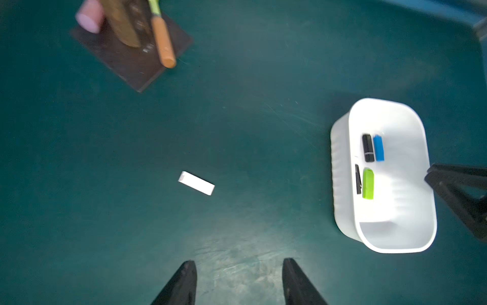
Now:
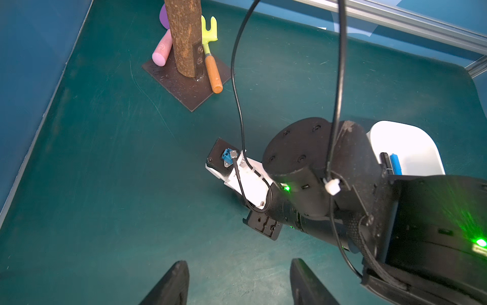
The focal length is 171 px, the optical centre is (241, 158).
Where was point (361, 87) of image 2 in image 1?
[348, 55]
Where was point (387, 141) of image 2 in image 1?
[370, 120]
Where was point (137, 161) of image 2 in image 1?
[73, 156]
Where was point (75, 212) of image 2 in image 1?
[1, 220]
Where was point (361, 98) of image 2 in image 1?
[348, 68]
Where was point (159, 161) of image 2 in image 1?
[100, 154]
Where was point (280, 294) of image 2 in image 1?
[242, 291]
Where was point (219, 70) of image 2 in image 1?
[173, 37]
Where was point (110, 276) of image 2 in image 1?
[51, 286]
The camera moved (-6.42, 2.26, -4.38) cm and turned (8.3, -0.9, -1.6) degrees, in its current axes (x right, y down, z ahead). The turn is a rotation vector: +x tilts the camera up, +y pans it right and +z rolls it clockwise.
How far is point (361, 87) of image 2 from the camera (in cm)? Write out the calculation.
Match in image 1: (348, 55)
Lens distortion: small, but non-square pixels can throw off triangulation
Estimated depth ≈ 44.5 cm
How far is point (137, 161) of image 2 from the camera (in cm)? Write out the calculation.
Match in image 1: (73, 156)
Lens distortion: small
With the camera's turn undone = (73, 156) rotated by (-8.3, 0.9, 1.6) degrees = (77, 176)
Shift in x = 77 − 137 = -60 px
Pixels from centre = 77 − 241 = -164 px
Depth = (focal length × move right − pixels from centre × move ahead) / shift = (171 × (-6.42) − (-164) × (-4.38)) / (-60) = (-1097.82 − 718.32) / (-60) = -1816.14 / (-60) = 30.3 cm
